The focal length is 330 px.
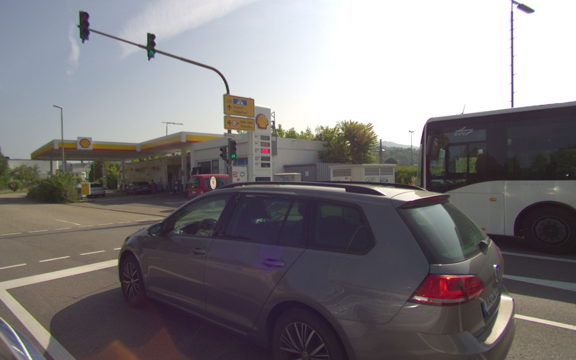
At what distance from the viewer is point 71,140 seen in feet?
98.7

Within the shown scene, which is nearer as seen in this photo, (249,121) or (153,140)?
(249,121)

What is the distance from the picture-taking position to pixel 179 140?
27.3 meters

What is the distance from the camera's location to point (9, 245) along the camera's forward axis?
7655 millimetres

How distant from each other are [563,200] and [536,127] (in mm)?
2768

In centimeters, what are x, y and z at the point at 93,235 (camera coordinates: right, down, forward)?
(-544, 151, 906)

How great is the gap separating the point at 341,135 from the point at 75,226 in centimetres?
1884

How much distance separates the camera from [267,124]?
1742cm

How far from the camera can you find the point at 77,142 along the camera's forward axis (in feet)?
99.5

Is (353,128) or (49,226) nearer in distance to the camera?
(49,226)

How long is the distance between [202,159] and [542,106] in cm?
2385

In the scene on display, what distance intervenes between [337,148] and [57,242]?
1950cm

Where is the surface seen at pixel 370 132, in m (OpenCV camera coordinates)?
(6.06, -3.45, 24.34)

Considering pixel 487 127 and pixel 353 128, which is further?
pixel 353 128

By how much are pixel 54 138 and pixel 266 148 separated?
938 inches

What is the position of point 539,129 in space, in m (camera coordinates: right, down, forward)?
(6.32, -1.24, 8.41)

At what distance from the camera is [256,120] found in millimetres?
16239

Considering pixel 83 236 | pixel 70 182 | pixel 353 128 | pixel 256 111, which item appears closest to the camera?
pixel 83 236

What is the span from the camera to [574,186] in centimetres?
637

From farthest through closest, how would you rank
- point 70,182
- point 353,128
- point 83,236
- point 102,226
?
point 70,182, point 353,128, point 102,226, point 83,236

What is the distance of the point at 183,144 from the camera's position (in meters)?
31.2

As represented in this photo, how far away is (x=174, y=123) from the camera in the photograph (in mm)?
51475

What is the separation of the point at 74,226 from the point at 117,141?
80.8ft
